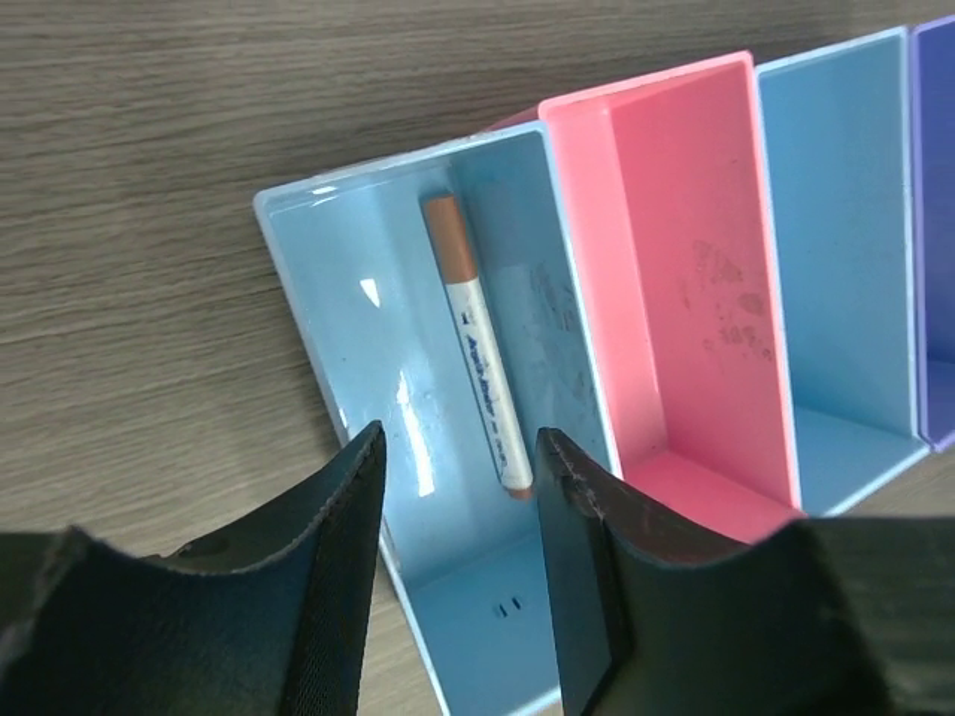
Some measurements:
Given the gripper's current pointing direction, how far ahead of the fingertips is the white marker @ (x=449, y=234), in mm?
approx. 85mm
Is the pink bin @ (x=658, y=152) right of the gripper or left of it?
right
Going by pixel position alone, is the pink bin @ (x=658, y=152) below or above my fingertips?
above
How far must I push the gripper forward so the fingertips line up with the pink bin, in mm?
approx. 116mm
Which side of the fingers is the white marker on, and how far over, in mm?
left by 6mm
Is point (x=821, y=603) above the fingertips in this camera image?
no
